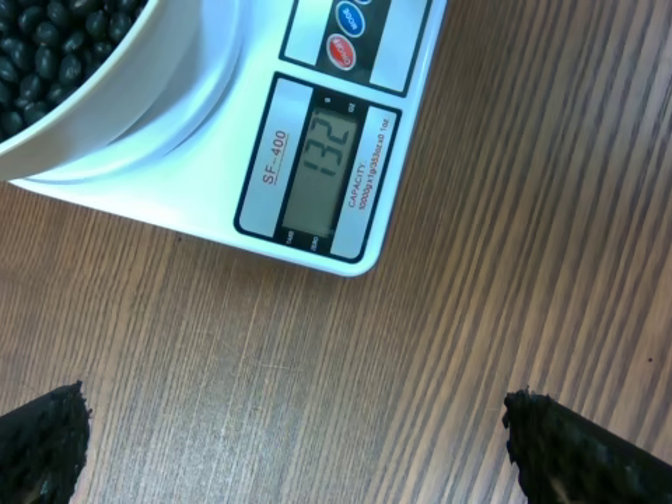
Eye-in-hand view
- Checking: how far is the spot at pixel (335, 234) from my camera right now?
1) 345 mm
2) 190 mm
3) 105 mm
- 2) 190 mm
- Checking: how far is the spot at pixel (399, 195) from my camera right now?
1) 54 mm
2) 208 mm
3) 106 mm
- 2) 208 mm
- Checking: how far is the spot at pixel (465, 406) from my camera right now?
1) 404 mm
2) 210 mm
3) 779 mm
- 2) 210 mm
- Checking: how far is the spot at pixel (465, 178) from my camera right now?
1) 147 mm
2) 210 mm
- 2) 210 mm
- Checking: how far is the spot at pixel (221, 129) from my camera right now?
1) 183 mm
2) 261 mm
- 1) 183 mm
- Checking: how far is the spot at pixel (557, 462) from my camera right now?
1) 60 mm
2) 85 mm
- 2) 85 mm
